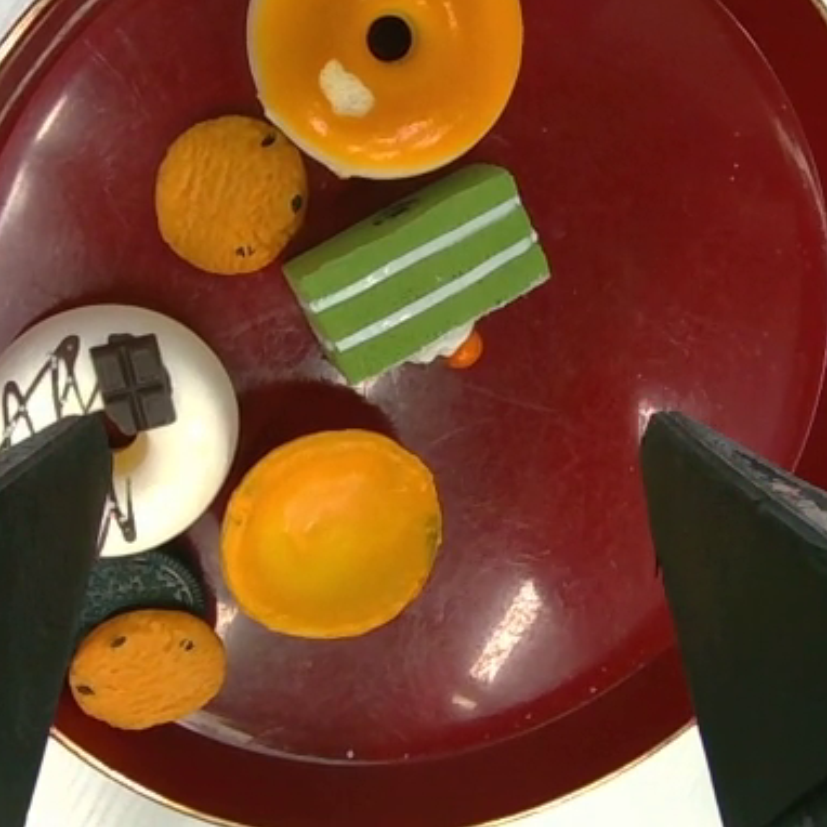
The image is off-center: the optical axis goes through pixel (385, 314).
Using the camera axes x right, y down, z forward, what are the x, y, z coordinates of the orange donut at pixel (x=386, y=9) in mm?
0, -75, 230
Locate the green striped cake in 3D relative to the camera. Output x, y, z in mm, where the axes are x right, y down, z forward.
12, -14, 249
